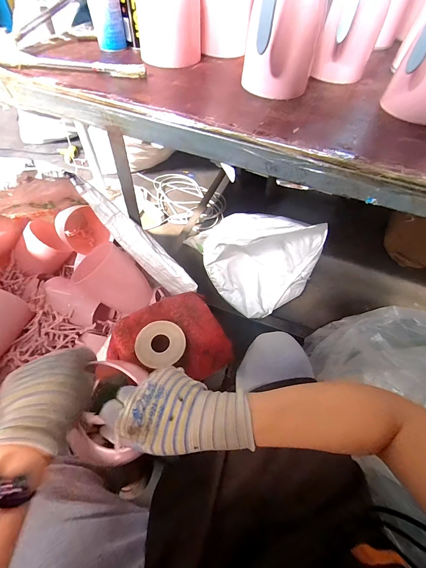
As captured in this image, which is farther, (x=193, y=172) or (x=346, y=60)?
(x=193, y=172)

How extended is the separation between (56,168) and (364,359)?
2.997ft

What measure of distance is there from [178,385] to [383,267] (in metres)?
1.472

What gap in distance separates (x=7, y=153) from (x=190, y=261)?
4.723ft

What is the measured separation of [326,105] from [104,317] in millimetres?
754

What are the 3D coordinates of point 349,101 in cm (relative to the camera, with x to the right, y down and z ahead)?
(29.5, -39.4, 57.7)

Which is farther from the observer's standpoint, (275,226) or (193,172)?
(193,172)

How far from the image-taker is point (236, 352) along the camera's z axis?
85.3 cm

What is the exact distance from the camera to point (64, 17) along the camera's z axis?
0.864m

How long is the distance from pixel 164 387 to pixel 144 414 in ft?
0.103

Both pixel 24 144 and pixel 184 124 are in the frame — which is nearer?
pixel 184 124

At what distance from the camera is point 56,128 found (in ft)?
5.347

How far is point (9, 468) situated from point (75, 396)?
0.077m

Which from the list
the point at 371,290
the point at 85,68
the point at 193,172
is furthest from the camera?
the point at 193,172

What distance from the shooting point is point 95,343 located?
2.488 feet

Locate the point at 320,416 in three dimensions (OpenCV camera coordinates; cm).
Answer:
(11.7, 14.5, 29.2)

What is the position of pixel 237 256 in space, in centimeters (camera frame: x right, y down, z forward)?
(8.9, -10.1, 97.5)

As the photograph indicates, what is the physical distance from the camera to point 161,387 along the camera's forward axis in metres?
0.280

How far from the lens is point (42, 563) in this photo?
1.055 feet

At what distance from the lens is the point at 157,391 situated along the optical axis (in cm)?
27.8

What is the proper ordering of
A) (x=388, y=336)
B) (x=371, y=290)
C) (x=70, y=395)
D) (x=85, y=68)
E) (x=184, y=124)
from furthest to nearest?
(x=371, y=290) → (x=388, y=336) → (x=85, y=68) → (x=184, y=124) → (x=70, y=395)

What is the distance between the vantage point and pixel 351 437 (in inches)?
10.83

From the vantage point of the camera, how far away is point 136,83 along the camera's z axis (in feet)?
1.846
